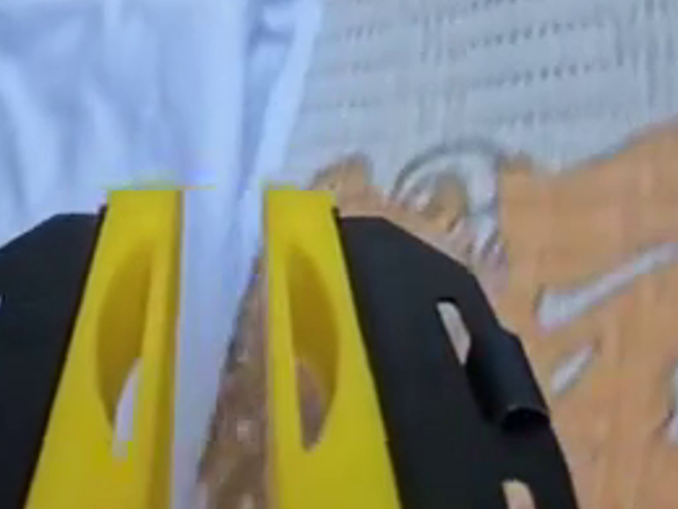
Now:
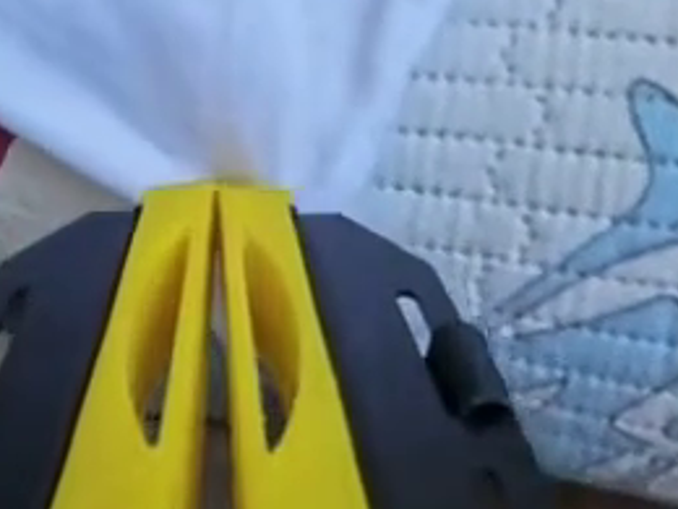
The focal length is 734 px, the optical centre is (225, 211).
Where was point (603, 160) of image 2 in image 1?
out of view
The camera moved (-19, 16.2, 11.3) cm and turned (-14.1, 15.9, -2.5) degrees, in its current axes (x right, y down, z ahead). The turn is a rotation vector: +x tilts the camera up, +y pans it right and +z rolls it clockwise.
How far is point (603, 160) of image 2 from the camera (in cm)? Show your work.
In image 1: out of view, so can't triangulate
Estimated depth ≈ 17.2 cm
